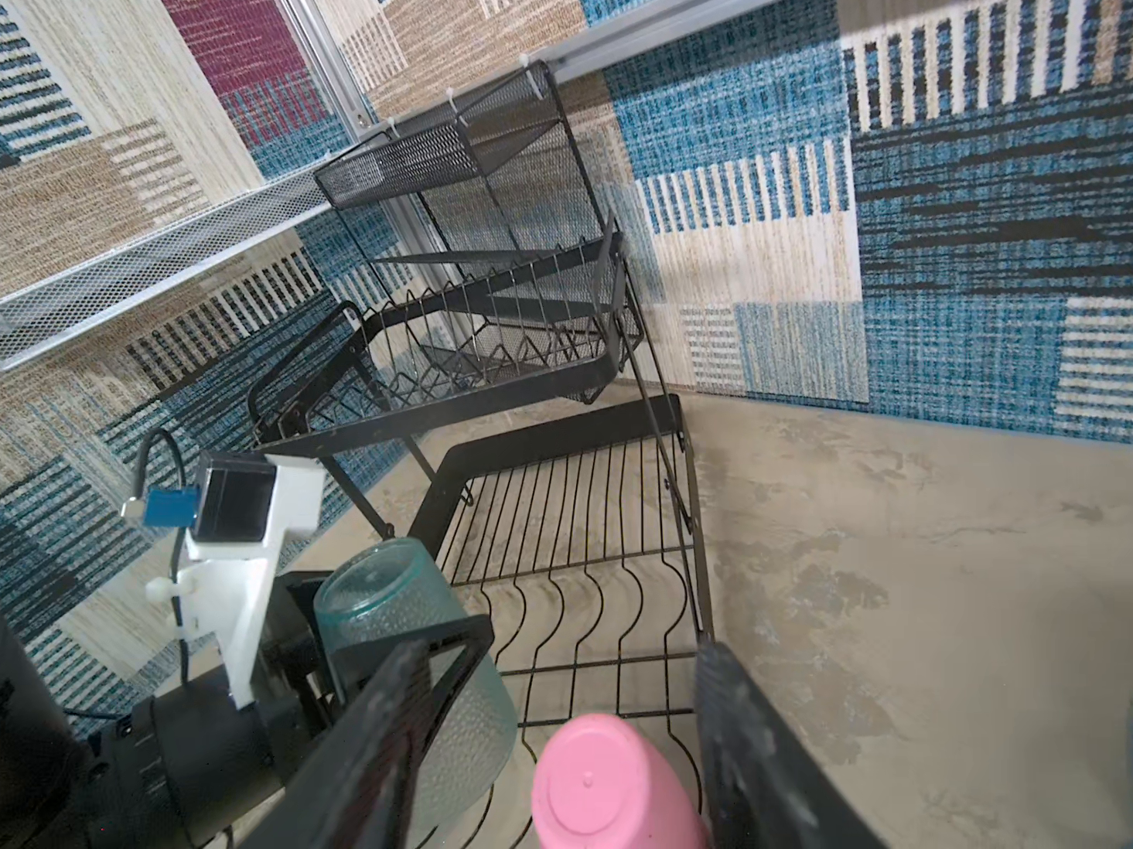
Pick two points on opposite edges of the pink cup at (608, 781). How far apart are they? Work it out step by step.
Actual size: about 6.9 cm
Edges: (534, 781), (678, 781)
Size in the image = 678 - 534 = 144 px
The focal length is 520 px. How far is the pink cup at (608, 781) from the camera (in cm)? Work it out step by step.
Distance = focal length * actual size / size in the image = 520 * 6.9 / 144 = 24.9 cm
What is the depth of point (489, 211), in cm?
72.3
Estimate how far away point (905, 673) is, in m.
0.34
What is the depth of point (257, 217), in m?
0.66
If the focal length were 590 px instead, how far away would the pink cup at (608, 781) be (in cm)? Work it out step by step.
Distance = focal length * actual size / size in the image = 590 * 6.9 / 144 = 28.3 cm
